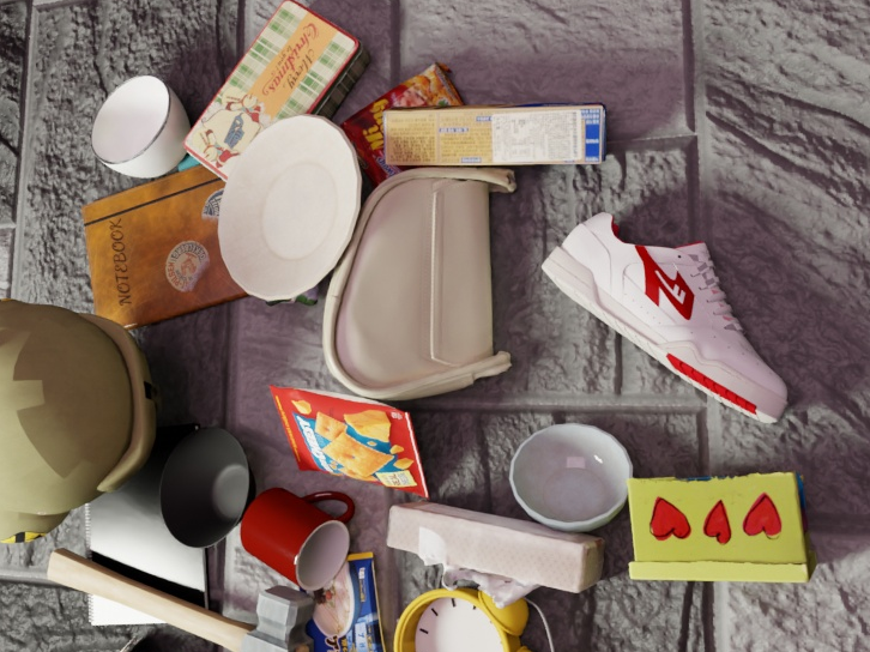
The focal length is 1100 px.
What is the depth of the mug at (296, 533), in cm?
109.2
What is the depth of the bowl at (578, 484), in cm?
98.6
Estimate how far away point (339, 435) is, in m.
1.050
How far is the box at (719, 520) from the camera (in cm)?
85.5
